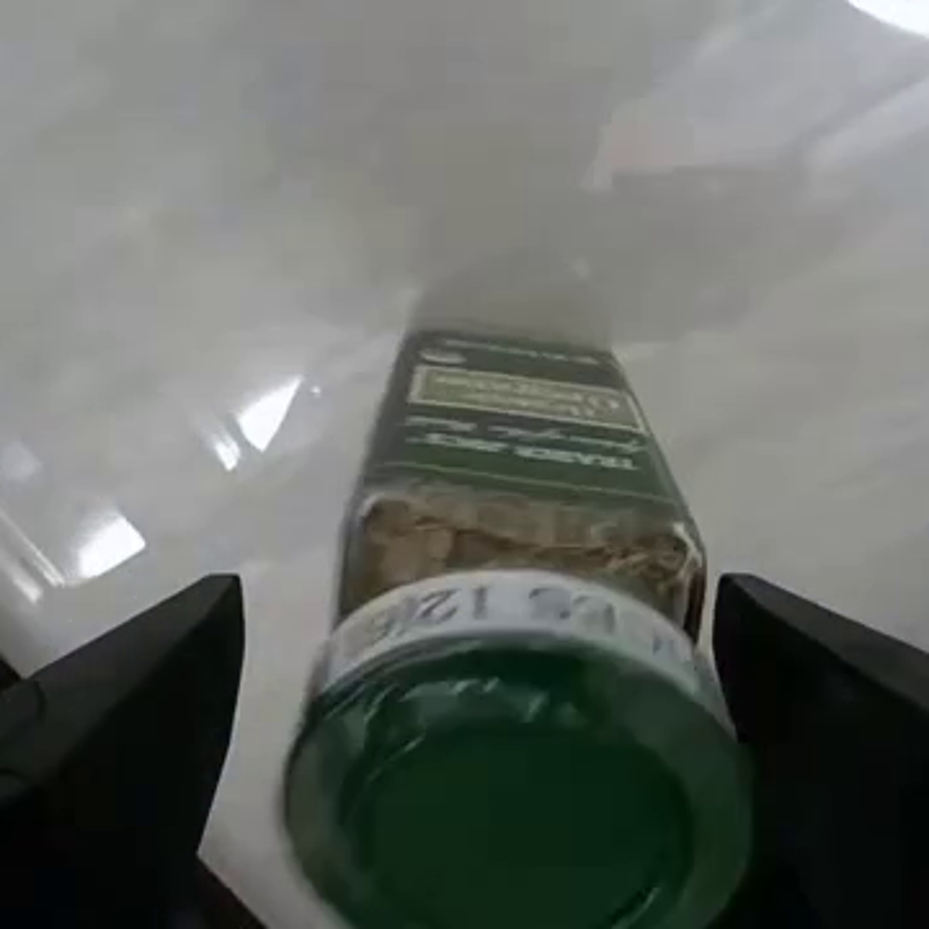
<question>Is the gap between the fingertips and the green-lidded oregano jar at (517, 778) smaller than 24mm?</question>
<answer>no</answer>
